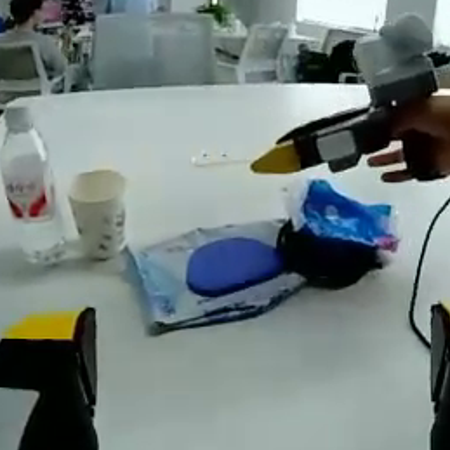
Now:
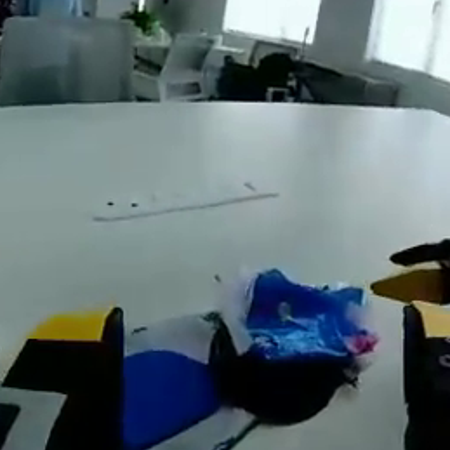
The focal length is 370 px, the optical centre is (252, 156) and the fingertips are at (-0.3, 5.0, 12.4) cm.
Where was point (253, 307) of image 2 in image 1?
[307, 202]
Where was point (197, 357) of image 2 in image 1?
[268, 242]
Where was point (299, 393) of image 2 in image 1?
[339, 267]
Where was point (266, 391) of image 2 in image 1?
[315, 259]
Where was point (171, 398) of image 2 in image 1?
[246, 265]
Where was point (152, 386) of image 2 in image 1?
[233, 257]
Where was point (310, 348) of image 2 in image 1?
[348, 237]
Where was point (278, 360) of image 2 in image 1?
[325, 238]
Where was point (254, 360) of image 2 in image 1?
[307, 235]
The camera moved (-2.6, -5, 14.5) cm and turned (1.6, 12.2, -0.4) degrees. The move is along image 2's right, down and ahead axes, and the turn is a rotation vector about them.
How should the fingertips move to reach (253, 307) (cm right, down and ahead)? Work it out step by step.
In image 1: (307, 202)
Lens distortion: too large to triangulate
Depth by eye: about 26.1 cm
Right of the camera: about 0.1 cm
Down from the camera: about 11.3 cm
Offset = (right, down, depth) - fingertips = (0.1, 11.3, 26.1) - (-0.3, 5.0, 12.4) = (0.4, 6.3, 13.7) cm
If I closed now, would that point be between the fingertips? no
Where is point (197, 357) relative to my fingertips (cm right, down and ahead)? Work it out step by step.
In image 1: (268, 242)
Lens distortion: too large to triangulate
Depth by eye: about 26.2 cm
Right of the camera: about -4.4 cm
Down from the camera: about 16.0 cm
Offset = (right, down, depth) - fingertips = (-4.4, 16.0, 26.2) - (-0.3, 5.0, 12.4) = (-4.1, 11.0, 13.8) cm
If I closed now, would that point be between the fingertips? no
